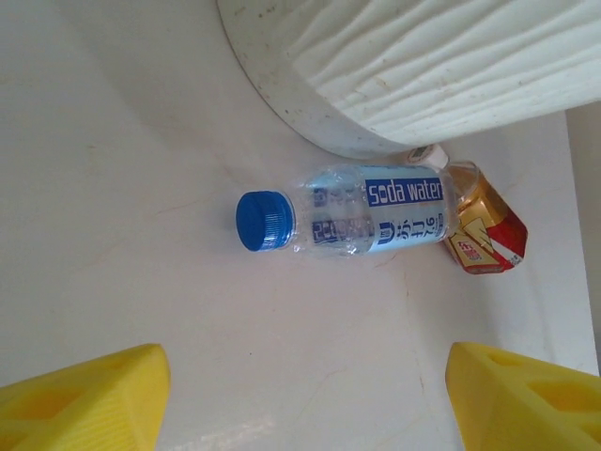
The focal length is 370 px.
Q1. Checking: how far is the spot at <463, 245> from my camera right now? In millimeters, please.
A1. 317 mm

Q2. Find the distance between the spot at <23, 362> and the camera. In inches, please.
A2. 6.0 in

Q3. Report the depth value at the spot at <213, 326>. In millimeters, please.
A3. 204 mm

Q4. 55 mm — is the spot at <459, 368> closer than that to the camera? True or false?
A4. false

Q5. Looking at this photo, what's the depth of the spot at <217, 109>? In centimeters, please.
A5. 22.1 cm

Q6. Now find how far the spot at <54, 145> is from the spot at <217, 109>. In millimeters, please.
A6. 89 mm

